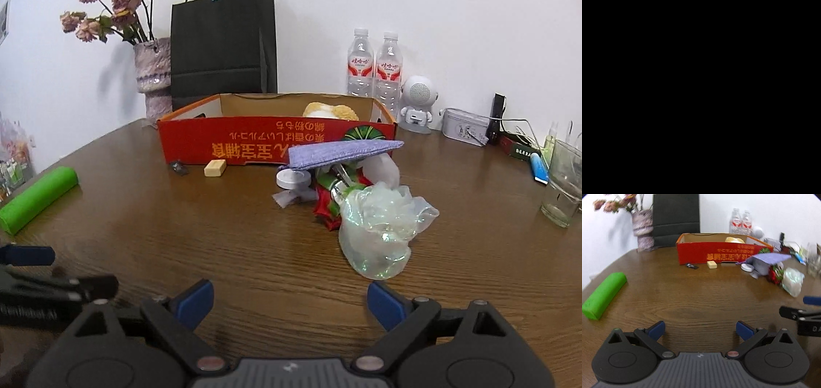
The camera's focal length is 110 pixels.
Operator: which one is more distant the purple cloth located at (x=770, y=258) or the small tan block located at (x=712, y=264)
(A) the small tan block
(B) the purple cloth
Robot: (A)
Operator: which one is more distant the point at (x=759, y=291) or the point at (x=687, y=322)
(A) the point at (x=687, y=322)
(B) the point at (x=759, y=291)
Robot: (B)
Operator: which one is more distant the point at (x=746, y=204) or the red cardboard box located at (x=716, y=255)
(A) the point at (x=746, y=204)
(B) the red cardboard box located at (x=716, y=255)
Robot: (A)
